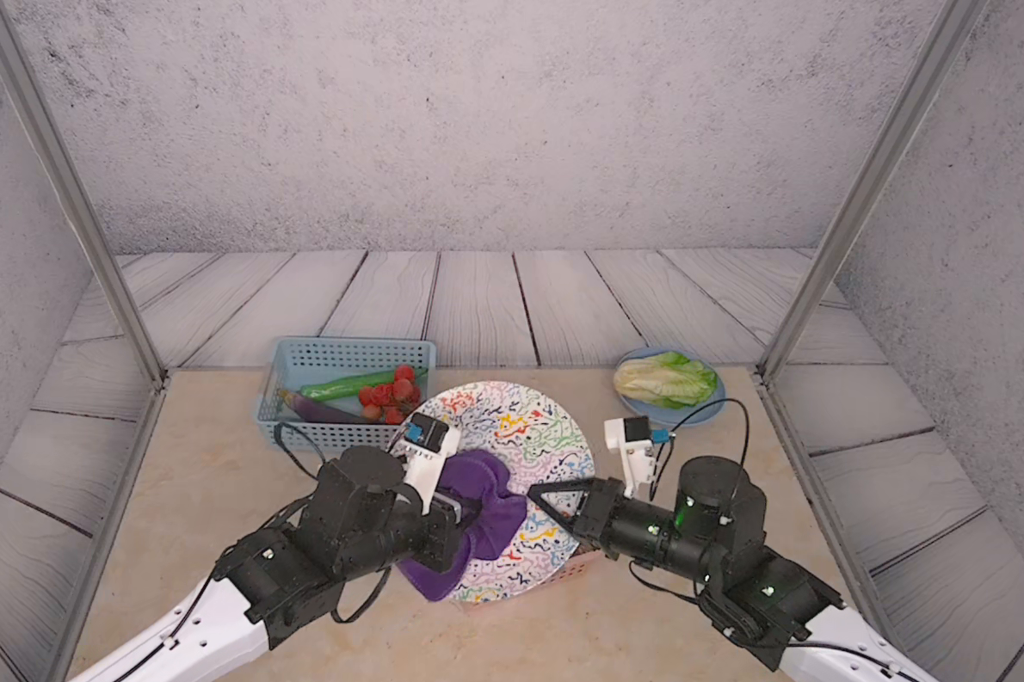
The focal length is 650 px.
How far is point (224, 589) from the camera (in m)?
0.499
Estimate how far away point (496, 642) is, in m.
0.901
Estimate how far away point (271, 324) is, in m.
1.194
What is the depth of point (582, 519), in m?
0.625
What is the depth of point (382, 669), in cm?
87.2
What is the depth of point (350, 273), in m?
1.111
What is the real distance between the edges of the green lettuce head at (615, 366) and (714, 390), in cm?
17.7
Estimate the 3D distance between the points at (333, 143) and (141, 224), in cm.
34.7
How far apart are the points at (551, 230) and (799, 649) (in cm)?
73.3
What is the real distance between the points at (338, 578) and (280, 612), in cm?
6.0
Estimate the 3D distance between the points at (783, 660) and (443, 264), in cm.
78.1
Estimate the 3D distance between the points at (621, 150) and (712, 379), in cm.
43.1
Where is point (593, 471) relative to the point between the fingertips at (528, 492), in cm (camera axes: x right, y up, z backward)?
6.6, 2.4, 1.6
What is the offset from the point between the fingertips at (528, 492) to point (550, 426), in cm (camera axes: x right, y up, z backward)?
2.8, 7.2, -2.4
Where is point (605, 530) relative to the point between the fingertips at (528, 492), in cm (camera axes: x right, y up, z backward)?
6.1, -2.7, 8.2
